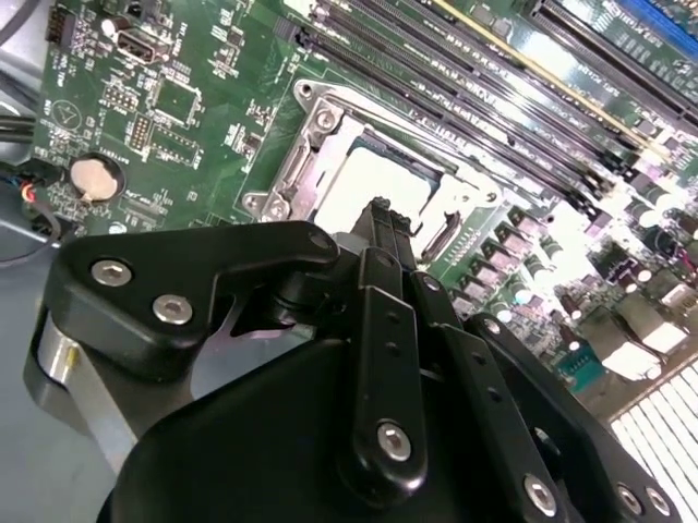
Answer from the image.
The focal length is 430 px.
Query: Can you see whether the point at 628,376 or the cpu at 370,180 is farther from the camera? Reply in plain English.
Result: Ranking the point at 628,376 and the cpu at 370,180 by depth, the farther comes out as the point at 628,376.
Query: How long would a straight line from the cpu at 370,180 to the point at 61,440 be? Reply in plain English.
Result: The distance of the cpu at 370,180 from the point at 61,440 is about 14.9 cm.
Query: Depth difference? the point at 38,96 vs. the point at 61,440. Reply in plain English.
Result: The camera's distance to the point at 38,96 is greater than its distance to the point at 61,440 by 4.6 cm.
